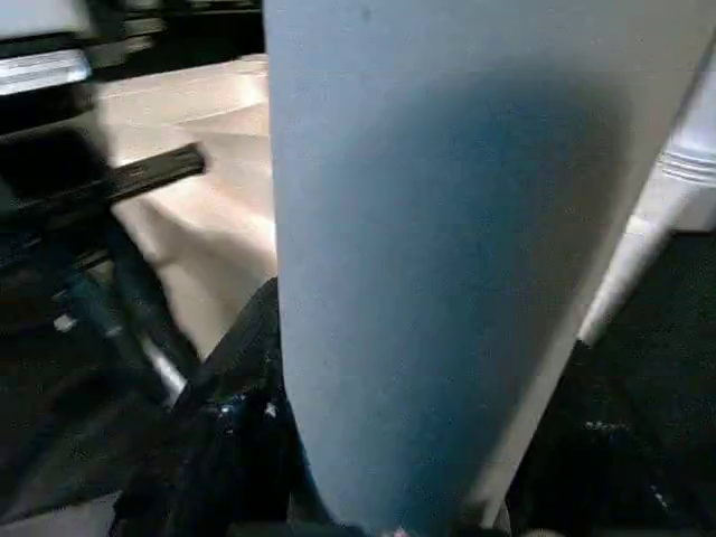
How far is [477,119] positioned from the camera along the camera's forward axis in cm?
4.4

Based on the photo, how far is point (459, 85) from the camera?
43 mm

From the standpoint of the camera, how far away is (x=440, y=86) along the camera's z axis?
0.044 metres

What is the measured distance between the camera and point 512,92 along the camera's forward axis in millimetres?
43

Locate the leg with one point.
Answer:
(446, 245)

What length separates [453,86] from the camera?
0.143 ft

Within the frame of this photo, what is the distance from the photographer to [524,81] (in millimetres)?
43

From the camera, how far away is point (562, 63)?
4.2 cm
